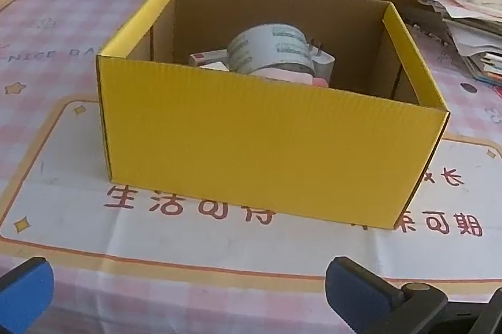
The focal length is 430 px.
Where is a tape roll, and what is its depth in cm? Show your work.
Location: (274, 44)
Edges: (227, 48), (309, 49)
Apparent size = sqrt((309 - 227)^2 + (49 - 48)^2) = 82 px
Actual size ≈ 7.9 cm
Depth = focal length * actual size / apparent size = 430 * 7.9 / 82 = 41.4 cm
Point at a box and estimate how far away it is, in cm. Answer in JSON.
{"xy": [344, 153], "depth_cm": 28.6}
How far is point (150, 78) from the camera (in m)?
0.280
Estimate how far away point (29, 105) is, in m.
0.444
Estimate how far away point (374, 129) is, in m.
0.267
